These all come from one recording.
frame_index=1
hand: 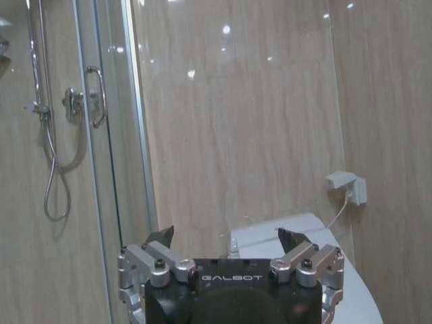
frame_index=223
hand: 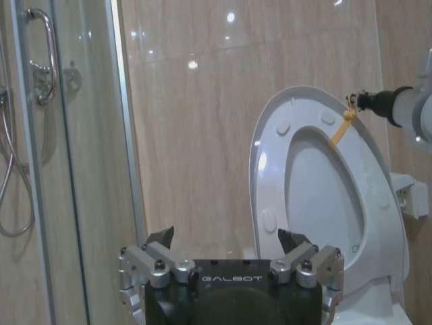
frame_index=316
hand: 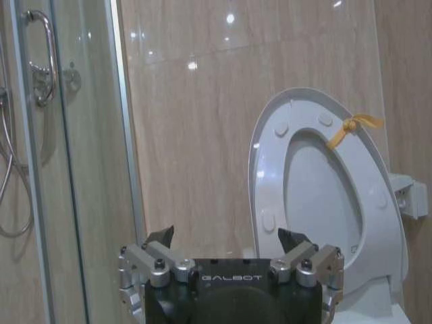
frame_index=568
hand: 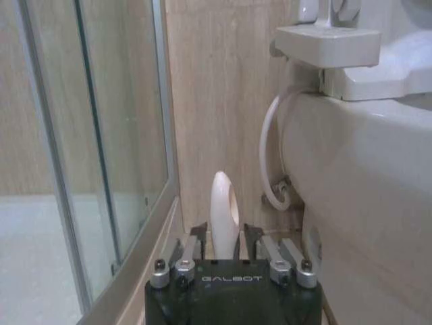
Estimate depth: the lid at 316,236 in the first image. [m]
0.816 m
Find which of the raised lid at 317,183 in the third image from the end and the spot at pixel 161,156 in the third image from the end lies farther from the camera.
The spot at pixel 161,156 in the third image from the end
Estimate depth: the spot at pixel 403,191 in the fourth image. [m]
0.252 m
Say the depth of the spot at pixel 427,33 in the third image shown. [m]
0.736 m
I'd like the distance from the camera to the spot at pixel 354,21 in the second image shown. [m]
0.927 m
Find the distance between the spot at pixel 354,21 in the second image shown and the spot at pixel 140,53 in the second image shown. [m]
0.924 m
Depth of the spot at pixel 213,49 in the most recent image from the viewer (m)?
0.672 m
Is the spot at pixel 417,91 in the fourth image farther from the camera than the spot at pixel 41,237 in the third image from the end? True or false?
False
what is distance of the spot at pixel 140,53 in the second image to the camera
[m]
0.922 m
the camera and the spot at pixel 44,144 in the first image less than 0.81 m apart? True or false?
False
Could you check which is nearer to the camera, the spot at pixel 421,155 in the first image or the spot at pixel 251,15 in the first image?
The spot at pixel 421,155 in the first image
